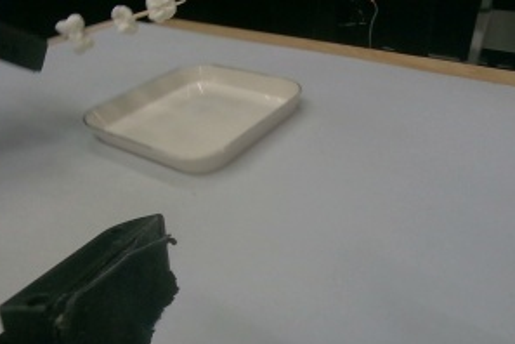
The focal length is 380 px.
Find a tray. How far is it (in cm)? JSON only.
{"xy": [233, 146], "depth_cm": 27.8}
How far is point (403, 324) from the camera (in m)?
0.18
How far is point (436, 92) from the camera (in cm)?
36.9
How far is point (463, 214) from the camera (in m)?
0.23
